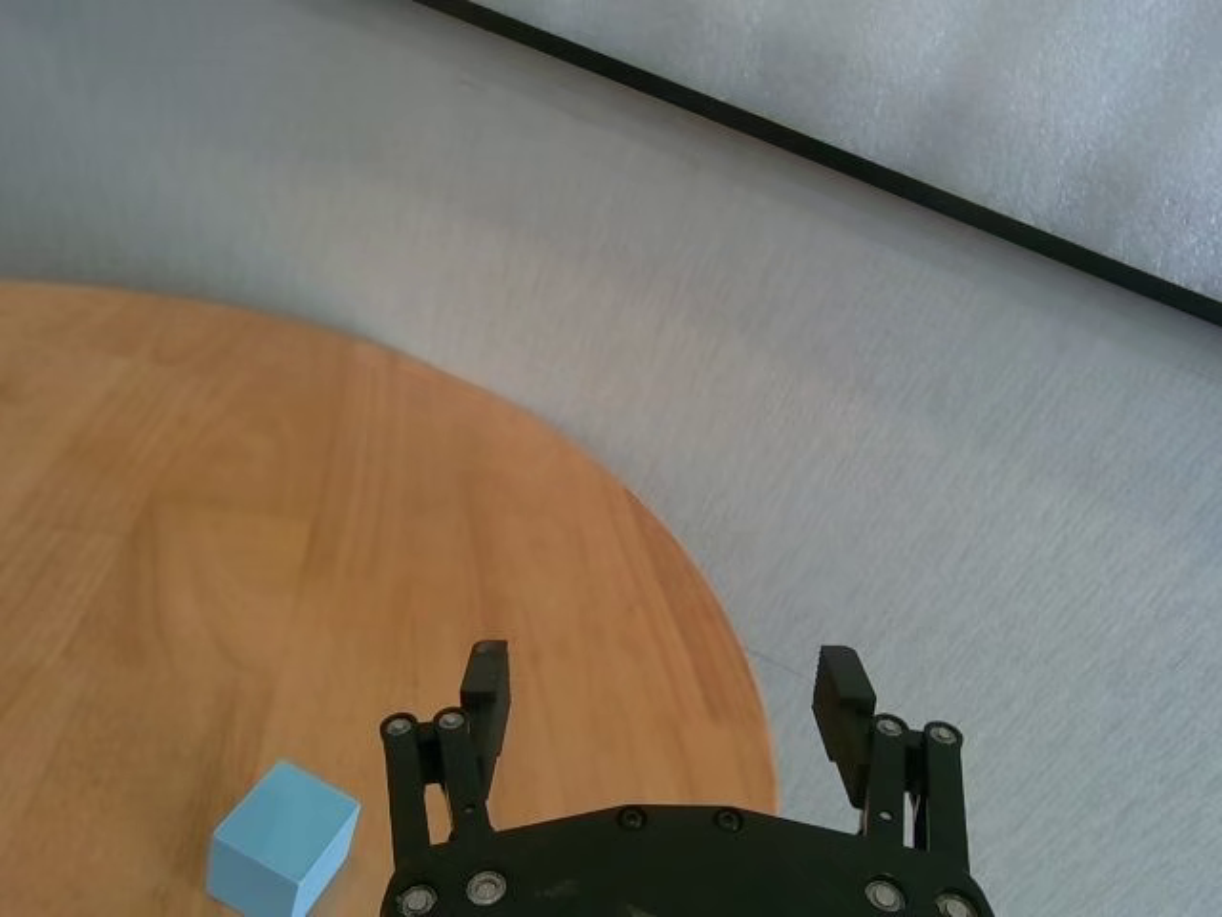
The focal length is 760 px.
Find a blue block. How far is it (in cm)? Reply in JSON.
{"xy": [281, 845], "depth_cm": 21.8}
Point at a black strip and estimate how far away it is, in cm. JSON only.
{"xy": [634, 81], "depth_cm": 44.8}
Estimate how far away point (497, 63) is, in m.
0.491
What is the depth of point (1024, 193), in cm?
41.8
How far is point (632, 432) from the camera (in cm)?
56.9
